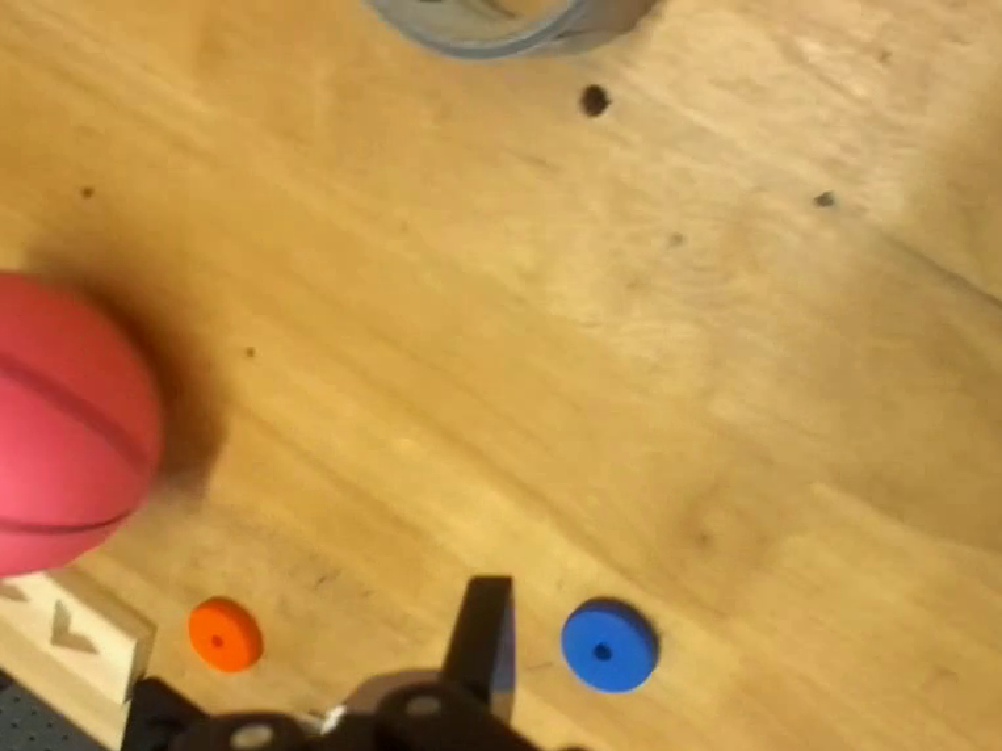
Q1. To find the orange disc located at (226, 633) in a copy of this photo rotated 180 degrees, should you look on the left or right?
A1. right

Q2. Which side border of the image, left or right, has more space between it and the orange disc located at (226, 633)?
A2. right

